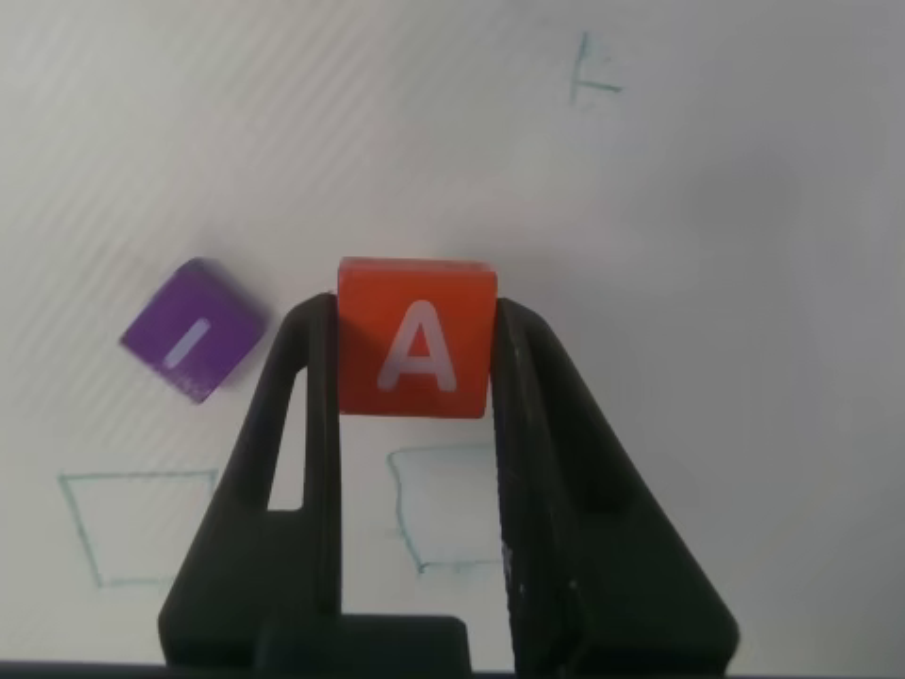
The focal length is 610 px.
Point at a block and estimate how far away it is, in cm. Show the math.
Location: (415, 340)
Edges: (412, 416), (418, 260)
Size in the image = √((418 - 412)² + (416 - 260)²) = 156 px
Actual size ≈ 3.1 cm
Depth = focal length · actual size / size in the image = 610 · 3.1 / 156 = 12.1 cm
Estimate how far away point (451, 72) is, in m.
0.165
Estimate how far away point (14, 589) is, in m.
0.220
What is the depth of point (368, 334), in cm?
11.7
